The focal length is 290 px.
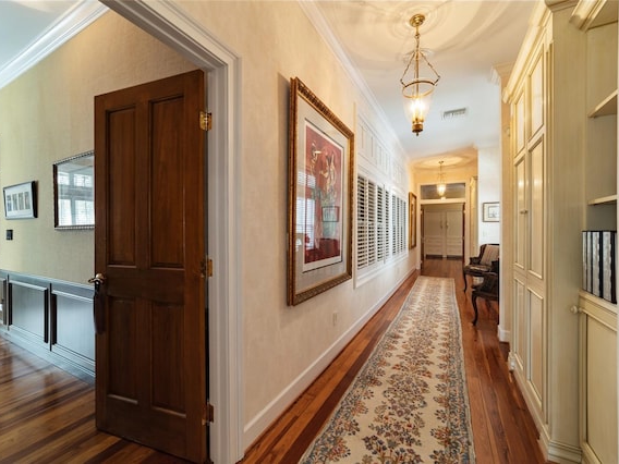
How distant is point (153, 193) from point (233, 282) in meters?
0.69

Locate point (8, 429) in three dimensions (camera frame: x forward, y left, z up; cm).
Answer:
(189, 192, -126)

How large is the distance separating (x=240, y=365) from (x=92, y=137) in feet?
7.10

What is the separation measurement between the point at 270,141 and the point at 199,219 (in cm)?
71

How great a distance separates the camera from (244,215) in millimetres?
1609

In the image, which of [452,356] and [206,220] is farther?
[452,356]

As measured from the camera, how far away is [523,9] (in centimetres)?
227

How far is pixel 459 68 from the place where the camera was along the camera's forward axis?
3136 mm

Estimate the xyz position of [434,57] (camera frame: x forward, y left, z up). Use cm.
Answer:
(293, -128, 179)

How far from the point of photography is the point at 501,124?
10.4 ft

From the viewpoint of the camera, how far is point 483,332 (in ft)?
11.5

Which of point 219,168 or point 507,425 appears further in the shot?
point 507,425

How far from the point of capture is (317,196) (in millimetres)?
2409

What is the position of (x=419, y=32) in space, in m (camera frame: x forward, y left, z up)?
(2.52, -0.97, 1.77)

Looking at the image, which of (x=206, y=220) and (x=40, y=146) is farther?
(x=40, y=146)

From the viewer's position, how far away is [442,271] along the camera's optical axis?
27.5ft

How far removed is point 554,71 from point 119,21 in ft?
9.31

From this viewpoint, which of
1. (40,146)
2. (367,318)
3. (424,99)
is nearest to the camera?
(424,99)

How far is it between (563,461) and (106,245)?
9.43ft

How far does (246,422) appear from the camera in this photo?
166 cm

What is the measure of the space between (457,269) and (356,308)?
6.63m

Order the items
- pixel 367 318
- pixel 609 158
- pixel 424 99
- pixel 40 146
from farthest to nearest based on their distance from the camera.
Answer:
pixel 367 318
pixel 40 146
pixel 424 99
pixel 609 158

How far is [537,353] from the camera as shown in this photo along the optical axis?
1.84m
